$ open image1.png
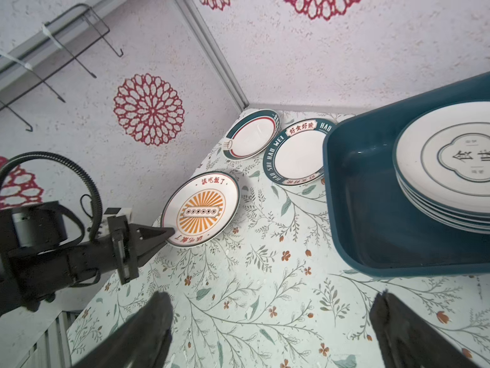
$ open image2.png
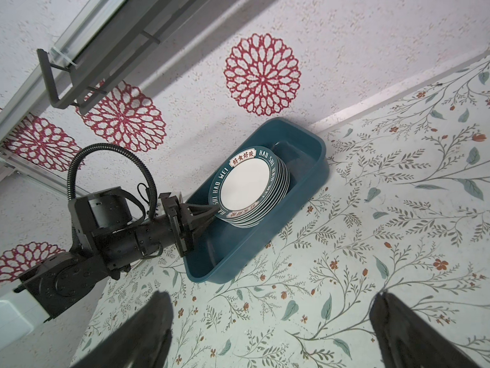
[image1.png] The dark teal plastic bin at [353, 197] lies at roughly 35.7 centimeters from the camera.
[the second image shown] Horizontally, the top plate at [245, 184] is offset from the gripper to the left.
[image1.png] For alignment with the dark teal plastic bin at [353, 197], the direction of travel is right.
